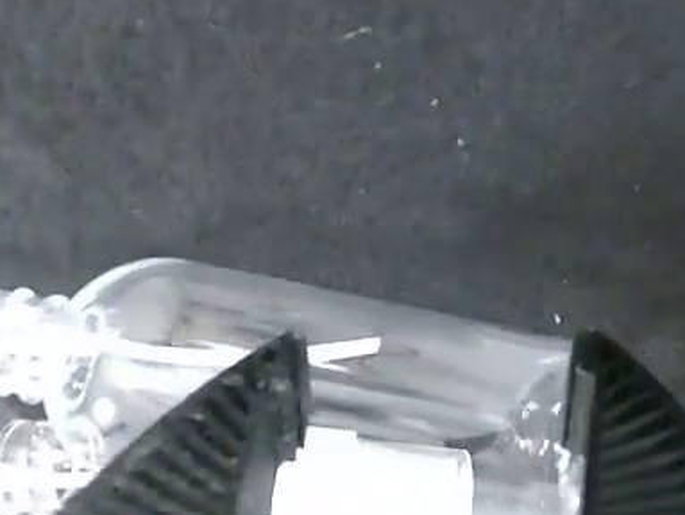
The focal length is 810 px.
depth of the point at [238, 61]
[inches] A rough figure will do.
5 inches.
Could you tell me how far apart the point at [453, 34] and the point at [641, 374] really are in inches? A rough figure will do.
2 inches.
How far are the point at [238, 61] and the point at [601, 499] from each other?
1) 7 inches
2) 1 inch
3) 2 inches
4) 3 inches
4) 3 inches
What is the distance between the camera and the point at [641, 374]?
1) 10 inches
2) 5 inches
2) 5 inches
